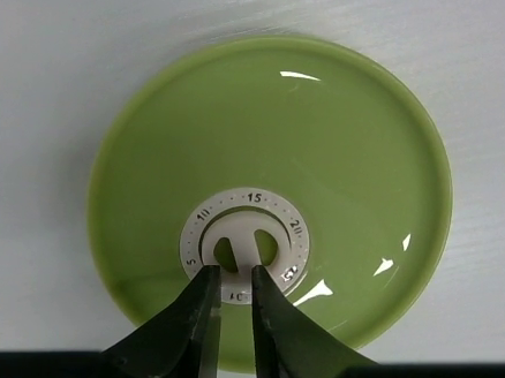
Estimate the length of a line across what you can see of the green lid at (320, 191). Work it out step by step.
Actual span ≈ 11.5 cm
Edges: (94, 166), (450, 206)
Apparent span = √((450 - 94)² + (206 - 166)²) = 358 px
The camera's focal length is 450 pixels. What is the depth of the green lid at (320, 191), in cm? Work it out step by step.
Depth = focal length · actual span / apparent span = 450 · 11.5 / 358 = 14.5 cm
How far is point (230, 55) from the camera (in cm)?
13.0
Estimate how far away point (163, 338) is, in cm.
8.8
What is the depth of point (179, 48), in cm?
13.3
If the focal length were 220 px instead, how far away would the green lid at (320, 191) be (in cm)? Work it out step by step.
Depth = focal length · actual span / apparent span = 220 · 11.5 / 358 = 7.1 cm
